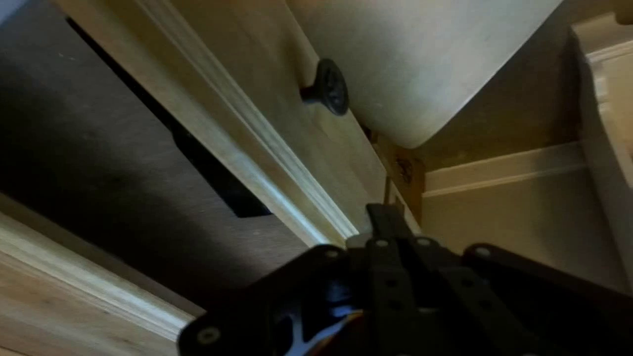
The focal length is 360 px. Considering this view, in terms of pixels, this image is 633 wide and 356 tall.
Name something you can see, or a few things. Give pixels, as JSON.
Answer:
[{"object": "dark round knob", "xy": [332, 89]}]

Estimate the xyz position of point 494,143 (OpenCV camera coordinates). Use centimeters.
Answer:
(49.7, -10.4, 102.6)

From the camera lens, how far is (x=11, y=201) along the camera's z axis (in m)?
0.228

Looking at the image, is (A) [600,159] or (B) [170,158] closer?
(B) [170,158]

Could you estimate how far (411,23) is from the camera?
39.6 cm

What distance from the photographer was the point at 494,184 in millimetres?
1049

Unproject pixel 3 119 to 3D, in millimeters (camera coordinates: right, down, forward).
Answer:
(-256, -50, 295)

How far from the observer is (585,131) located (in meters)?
0.869

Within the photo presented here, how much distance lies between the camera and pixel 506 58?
1.313 ft

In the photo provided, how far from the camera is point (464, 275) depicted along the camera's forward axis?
101mm

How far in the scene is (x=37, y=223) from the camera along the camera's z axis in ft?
0.759

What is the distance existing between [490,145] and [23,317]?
1056 millimetres

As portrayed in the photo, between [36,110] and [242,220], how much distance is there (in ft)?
0.619

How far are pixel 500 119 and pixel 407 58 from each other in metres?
0.657

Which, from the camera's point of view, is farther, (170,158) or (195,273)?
(195,273)

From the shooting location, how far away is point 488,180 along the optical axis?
105.4cm

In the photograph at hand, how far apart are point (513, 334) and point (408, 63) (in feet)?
1.298

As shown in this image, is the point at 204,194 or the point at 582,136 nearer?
the point at 204,194
